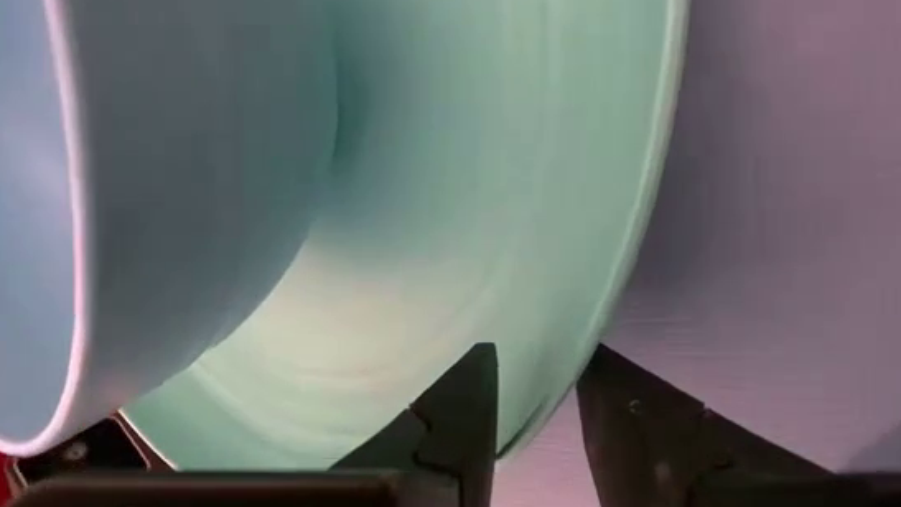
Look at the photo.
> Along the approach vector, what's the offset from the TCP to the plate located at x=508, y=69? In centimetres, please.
around 2.6 centimetres
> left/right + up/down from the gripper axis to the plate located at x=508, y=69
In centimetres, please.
0.5 centimetres to the left / 5.6 centimetres up
